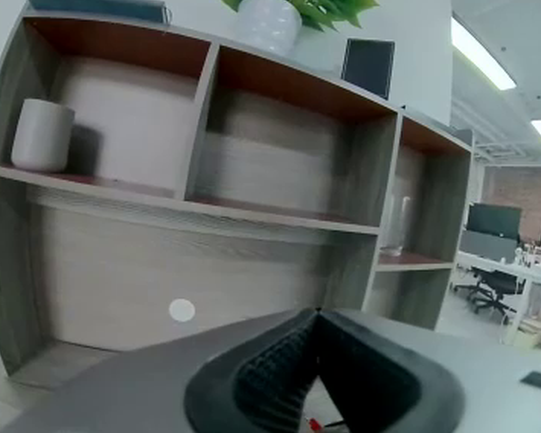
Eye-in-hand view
| additional distance the point at column 468, row 134 beyond the point at column 299, row 73 (inches) | 4.1 |
| additional distance the point at column 249, row 266 beyond the point at column 194, row 145 (inches) | 6.7 |
| distance between the point at column 293, row 198 and the point at column 247, row 310 (inches) | 9.6 |
| depth at the point at column 293, row 198 (inches) | 17.6 |
| the point at column 436, row 296 depth (inches) | 17.7 |
